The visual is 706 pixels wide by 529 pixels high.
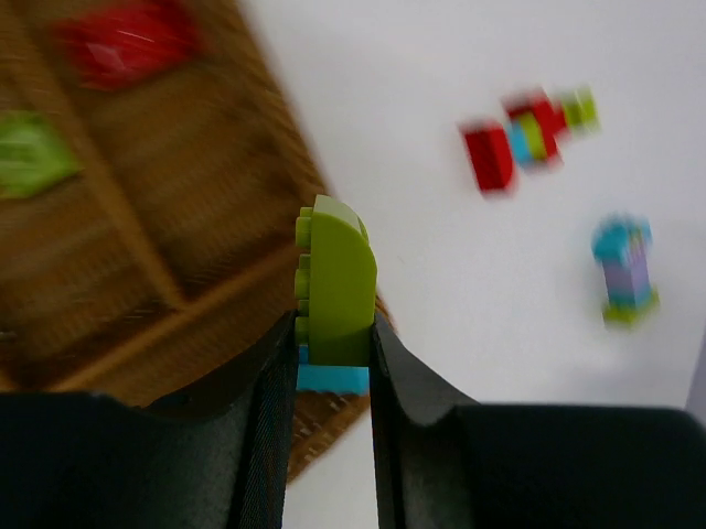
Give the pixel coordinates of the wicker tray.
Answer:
[143, 276]

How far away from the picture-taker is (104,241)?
0.817 feet

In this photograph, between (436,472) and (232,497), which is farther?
(232,497)

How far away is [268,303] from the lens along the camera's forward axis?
11.89 inches

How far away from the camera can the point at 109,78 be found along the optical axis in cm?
22.4

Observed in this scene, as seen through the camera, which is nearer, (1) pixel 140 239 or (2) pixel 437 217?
(1) pixel 140 239

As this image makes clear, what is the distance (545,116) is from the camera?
0.372 m

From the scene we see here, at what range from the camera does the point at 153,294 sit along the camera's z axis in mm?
264

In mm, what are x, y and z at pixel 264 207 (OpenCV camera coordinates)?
(-59, -40, 290)

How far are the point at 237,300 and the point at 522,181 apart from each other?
0.959 ft

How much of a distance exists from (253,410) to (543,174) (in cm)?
42.8

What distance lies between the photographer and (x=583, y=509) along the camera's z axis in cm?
2.9

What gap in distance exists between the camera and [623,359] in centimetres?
55.4

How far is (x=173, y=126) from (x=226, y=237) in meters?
0.074

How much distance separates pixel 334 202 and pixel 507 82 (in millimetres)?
323

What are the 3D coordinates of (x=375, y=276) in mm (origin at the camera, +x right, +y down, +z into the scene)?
(7, 3, 125)

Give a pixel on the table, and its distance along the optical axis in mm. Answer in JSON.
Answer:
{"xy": [496, 254], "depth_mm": 413}

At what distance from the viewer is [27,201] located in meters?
0.228

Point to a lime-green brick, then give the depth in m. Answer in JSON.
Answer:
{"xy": [337, 276], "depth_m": 0.124}

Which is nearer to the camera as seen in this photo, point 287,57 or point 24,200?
point 24,200
